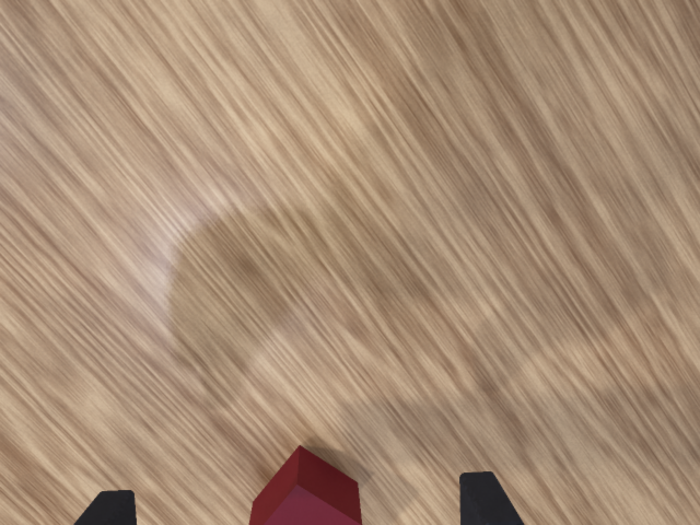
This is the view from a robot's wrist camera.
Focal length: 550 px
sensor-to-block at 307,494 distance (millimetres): 185
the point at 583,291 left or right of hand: right
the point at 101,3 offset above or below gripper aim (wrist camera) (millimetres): up: 142
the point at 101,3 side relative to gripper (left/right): left
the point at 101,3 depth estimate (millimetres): 167
